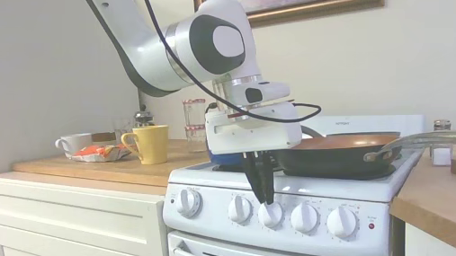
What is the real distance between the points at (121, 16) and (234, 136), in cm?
25.2
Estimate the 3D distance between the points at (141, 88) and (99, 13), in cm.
11.7
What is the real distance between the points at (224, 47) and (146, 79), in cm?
13.2
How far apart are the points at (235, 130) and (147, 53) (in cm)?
19.1
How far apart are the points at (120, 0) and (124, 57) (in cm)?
7.9
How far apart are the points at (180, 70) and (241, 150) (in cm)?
18.5
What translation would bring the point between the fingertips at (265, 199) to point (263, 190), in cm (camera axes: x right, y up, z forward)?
-0.4, 1.9, -1.7
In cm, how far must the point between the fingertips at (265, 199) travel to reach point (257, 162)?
7.6
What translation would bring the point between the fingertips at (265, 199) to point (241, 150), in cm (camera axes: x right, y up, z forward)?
-4.2, 9.0, -1.8
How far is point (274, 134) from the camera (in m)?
0.571
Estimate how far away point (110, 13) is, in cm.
49.5
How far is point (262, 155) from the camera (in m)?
0.610
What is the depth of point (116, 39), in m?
0.518
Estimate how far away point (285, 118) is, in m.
0.552
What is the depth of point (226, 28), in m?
0.510
